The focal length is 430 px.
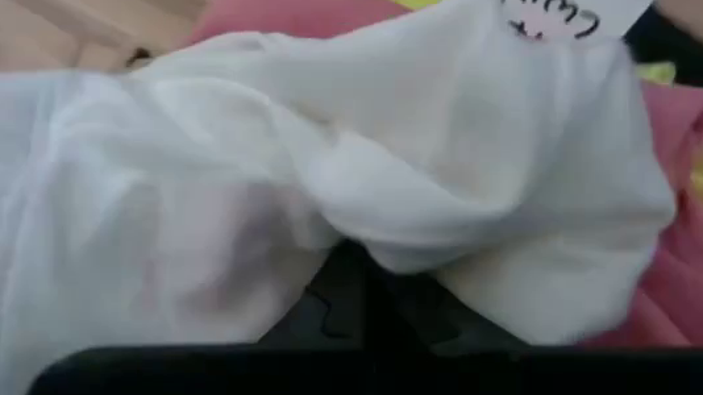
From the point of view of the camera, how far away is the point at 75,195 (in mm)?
103

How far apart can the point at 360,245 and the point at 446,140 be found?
2.9cm

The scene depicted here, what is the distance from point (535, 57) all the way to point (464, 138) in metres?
0.021

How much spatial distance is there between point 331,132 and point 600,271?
6.3 cm

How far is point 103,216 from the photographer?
100mm

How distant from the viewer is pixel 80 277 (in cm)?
10.2

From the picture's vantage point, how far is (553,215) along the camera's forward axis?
0.085 metres

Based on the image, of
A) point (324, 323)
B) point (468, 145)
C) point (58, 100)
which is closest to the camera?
point (324, 323)

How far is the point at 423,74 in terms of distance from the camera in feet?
0.293

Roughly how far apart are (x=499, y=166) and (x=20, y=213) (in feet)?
0.397

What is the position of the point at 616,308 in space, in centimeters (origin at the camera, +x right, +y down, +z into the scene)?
(5.3, 2.2, 8.8)

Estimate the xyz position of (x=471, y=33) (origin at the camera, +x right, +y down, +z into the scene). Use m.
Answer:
(0.024, -0.033, 0.087)

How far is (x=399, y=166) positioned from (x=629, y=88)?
5.1 cm

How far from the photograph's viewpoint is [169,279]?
9.8cm

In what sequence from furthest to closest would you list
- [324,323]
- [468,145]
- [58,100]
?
1. [58,100]
2. [468,145]
3. [324,323]

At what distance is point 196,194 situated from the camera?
0.098 meters

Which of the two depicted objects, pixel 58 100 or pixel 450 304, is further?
pixel 58 100

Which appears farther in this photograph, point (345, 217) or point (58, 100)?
point (58, 100)

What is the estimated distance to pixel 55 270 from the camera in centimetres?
10.2

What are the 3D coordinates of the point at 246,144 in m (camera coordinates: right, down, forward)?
(-0.024, -0.012, 0.097)

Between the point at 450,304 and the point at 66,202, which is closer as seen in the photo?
the point at 450,304

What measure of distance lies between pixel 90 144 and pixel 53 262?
31 mm

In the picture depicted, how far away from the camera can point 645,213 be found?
0.089m
